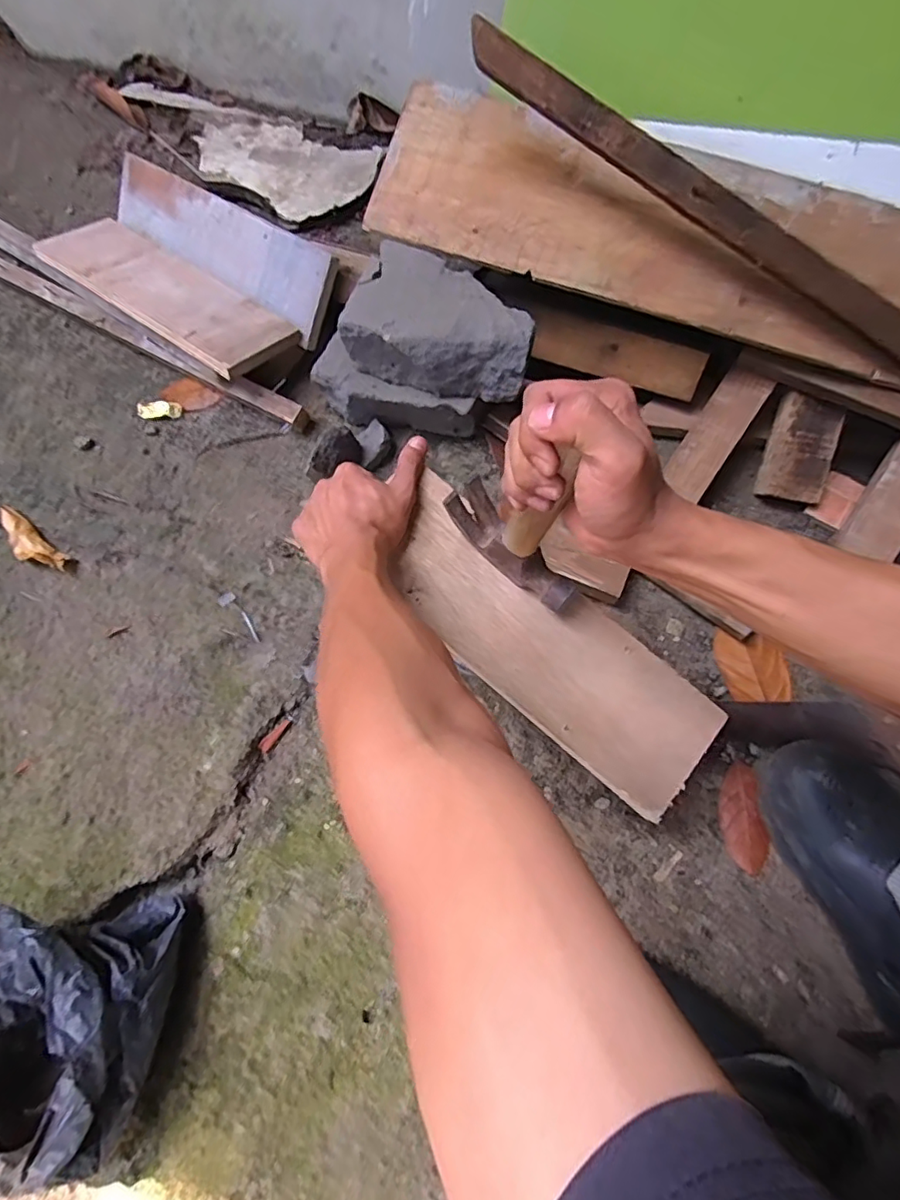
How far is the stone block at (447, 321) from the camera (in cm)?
62.4
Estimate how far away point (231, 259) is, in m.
0.72
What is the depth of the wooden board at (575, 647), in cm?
48.7
